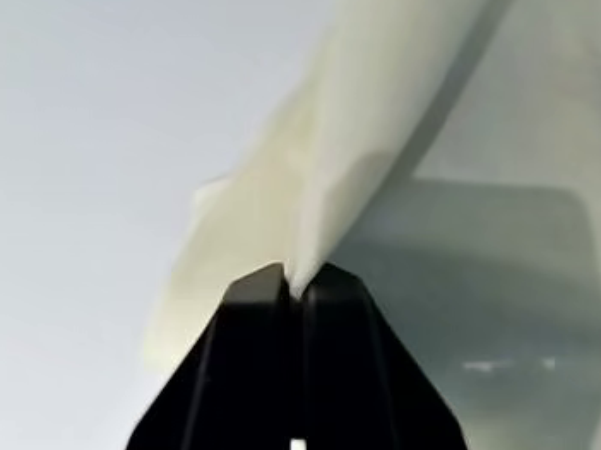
Of the spot at pixel x=324, y=266 and the spot at pixel x=391, y=339, the camera is closer to the spot at pixel x=391, y=339.
The 3D distance between the spot at pixel x=29, y=368 and the spot at pixel x=391, y=339 comes to 143 mm.
Measured from the camera, the farther of the spot at pixel x=83, y=182 and the spot at pixel x=11, y=390 is the spot at pixel x=83, y=182.
Straight-line distance, the spot at pixel x=324, y=266 to the spot at pixel x=55, y=257: 128 mm.
distance from the spot at pixel x=83, y=182 to the spot at pixel x=84, y=324 is roughly 56 mm
In this image, the depth of the spot at pixel x=84, y=324 is roughly 171 mm.
